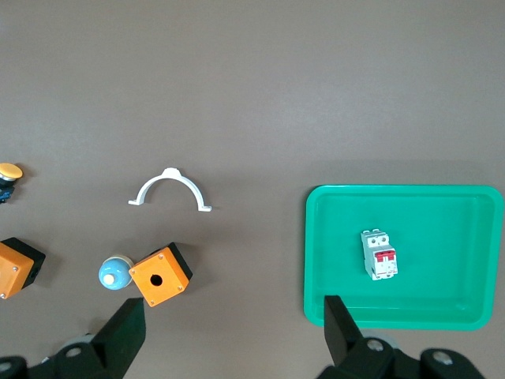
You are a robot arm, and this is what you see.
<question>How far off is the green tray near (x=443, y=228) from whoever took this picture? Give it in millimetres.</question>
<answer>Roughly 548 millimetres</answer>
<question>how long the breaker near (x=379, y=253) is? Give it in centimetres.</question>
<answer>Roughly 9 centimetres</answer>
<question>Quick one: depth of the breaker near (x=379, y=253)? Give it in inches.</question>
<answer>Roughly 19 inches</answer>
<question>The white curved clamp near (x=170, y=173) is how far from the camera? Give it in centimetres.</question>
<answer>Roughly 55 centimetres</answer>
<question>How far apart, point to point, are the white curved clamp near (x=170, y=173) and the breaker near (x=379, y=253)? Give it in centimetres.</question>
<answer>Roughly 38 centimetres</answer>
